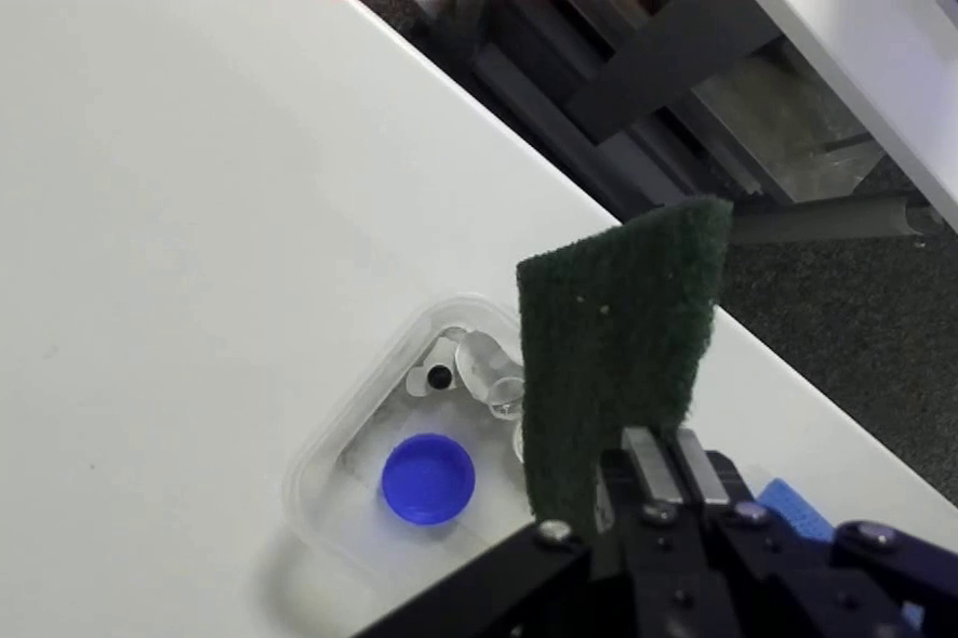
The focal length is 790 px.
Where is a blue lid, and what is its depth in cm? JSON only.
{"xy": [427, 472], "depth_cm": 33.4}
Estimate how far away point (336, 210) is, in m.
0.318
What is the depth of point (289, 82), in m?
0.307
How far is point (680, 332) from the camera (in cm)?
15.7
